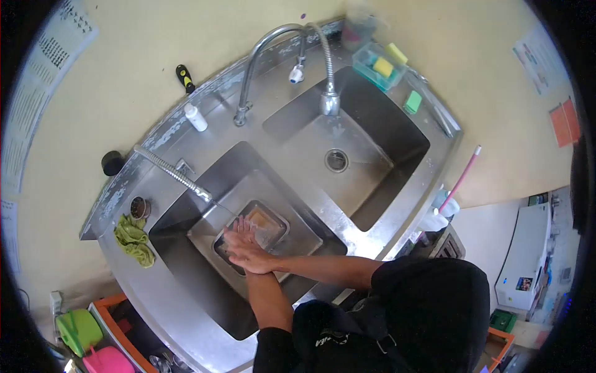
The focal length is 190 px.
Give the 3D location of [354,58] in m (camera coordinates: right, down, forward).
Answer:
(0.227, -0.474, 0.579)

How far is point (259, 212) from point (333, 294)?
1.533 feet

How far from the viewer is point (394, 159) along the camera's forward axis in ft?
2.564

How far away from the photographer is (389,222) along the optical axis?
1.685 feet

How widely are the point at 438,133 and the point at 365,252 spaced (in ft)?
1.831

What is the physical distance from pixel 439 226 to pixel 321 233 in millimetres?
710

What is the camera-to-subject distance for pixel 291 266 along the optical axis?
1.358 ft

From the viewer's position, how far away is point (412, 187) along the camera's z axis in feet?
1.770

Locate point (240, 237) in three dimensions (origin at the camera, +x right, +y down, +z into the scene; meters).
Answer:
(-0.152, 0.151, 0.521)

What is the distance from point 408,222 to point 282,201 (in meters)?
0.507

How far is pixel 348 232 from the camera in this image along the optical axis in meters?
0.515

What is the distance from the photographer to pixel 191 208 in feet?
2.326

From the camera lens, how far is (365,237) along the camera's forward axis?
1.673 ft

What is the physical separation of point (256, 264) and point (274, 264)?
0.046 meters

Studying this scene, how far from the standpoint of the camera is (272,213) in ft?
2.633

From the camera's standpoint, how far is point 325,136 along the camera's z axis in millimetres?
881

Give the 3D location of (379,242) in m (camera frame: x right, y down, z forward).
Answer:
(0.251, 0.167, 0.505)
